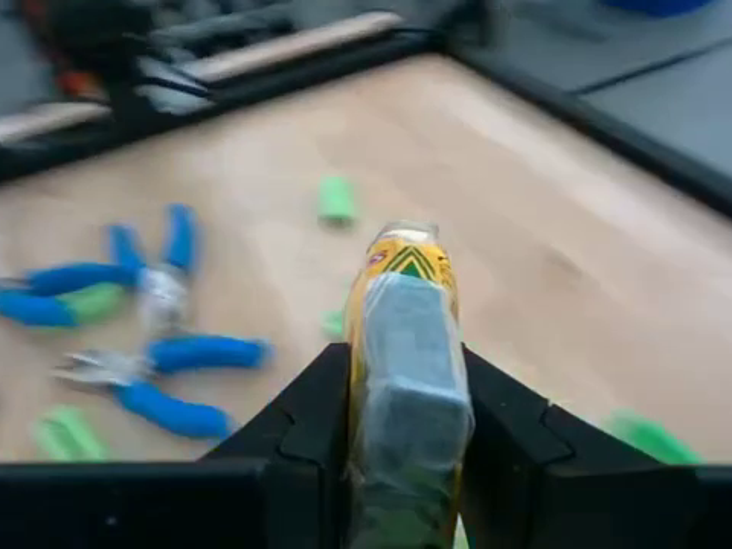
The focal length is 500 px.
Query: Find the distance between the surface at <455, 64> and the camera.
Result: 57.4 cm
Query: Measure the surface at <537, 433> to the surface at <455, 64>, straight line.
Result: 57.7 cm
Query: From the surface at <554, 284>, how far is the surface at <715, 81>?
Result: 246.5 cm
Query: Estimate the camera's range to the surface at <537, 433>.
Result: 6.6 cm
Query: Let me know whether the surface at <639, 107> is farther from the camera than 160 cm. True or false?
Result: True
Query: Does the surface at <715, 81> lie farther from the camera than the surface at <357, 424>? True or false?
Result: True
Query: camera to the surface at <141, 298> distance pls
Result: 35.0 cm
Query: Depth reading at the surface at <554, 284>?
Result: 32.1 cm
